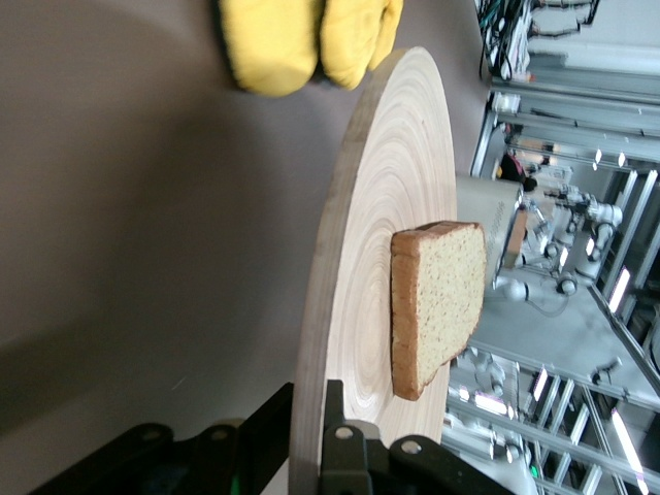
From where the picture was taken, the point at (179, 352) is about 23.7 centimeters away.
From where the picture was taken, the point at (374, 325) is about 19.4 centimeters away.
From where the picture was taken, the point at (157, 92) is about 17.7 centimeters away.
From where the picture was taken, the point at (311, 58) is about 25.0 centimeters away.
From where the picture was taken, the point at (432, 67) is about 20.5 centimeters away.
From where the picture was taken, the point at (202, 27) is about 19.0 centimeters away.
